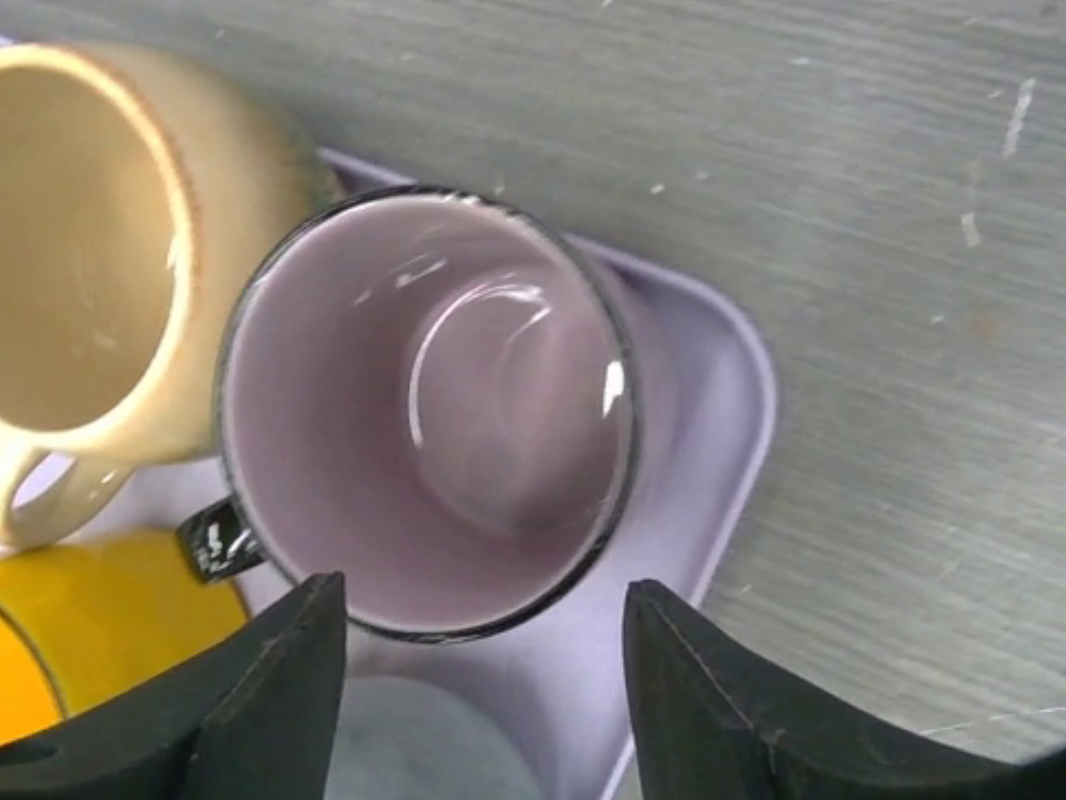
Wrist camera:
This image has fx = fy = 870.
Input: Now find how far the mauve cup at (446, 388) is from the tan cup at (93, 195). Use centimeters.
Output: Roughly 10.6 centimetres
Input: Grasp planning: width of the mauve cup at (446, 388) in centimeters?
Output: Roughly 9.0 centimetres
